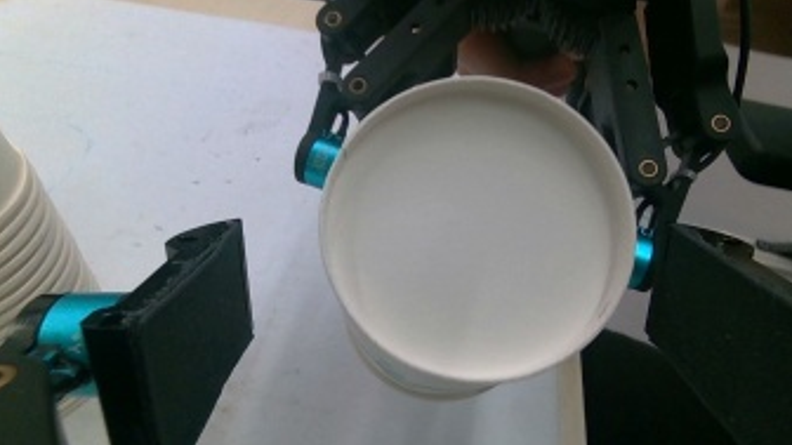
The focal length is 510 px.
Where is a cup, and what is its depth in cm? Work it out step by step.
Location: (477, 213)
Edges: (428, 83), (526, 375)
Span in pixels = √((526 - 428)² + (375 - 83)²) = 308 px
True span ≈ 5.5 cm
Depth = focal length · true span / span in pixels = 510 · 5.5 / 308 = 9.1 cm
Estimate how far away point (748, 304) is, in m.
0.07
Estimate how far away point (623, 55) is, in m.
0.14
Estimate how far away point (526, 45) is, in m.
0.17
